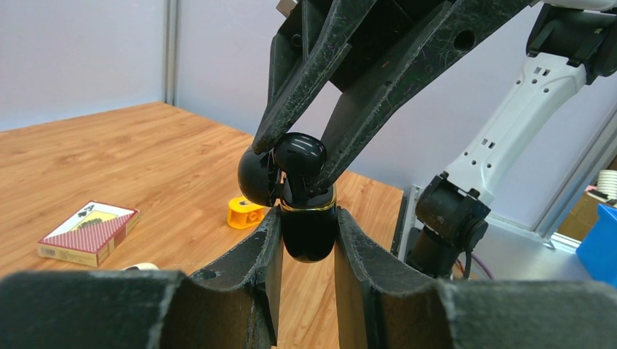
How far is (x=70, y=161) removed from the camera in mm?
524

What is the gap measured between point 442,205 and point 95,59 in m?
0.76

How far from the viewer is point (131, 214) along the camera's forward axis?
16.28 inches

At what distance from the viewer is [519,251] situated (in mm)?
616

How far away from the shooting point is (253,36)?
76.8cm

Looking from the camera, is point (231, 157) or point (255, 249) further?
point (231, 157)

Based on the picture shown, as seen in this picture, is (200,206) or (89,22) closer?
(200,206)

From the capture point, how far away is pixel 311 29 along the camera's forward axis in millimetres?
127

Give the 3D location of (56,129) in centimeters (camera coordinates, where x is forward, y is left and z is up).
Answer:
(60.4, 50.1, 9.3)

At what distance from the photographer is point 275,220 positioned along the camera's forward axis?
11.9 cm

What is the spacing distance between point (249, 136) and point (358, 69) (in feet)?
2.27

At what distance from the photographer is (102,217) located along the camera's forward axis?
398 millimetres

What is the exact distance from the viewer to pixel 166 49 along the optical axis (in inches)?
33.28

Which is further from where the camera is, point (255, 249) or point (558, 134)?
point (558, 134)

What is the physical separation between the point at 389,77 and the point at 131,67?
0.85 m

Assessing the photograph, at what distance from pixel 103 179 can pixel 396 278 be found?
0.56 metres

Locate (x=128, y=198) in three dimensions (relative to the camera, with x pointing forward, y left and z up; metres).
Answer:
(0.474, 0.282, -0.033)

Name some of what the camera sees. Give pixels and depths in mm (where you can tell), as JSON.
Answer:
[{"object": "yellow ring", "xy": [244, 212]}, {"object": "shiny black earbud", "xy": [300, 153], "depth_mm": 106}, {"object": "card box", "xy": [87, 233], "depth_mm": 370}, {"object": "case", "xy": [309, 236], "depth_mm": 120}]
